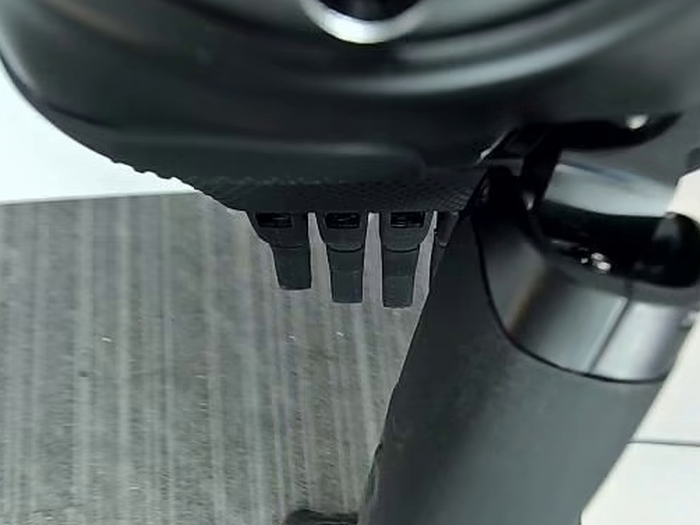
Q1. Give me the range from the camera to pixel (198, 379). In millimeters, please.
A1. Close to 582 mm.

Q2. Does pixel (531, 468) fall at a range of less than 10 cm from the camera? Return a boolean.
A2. True

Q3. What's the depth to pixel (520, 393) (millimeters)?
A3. Somewhere near 58 mm.

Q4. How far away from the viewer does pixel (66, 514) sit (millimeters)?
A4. Roughly 529 mm.

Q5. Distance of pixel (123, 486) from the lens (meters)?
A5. 0.541 m from the camera.

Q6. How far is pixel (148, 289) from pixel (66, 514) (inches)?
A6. That's roughly 11.5 in.

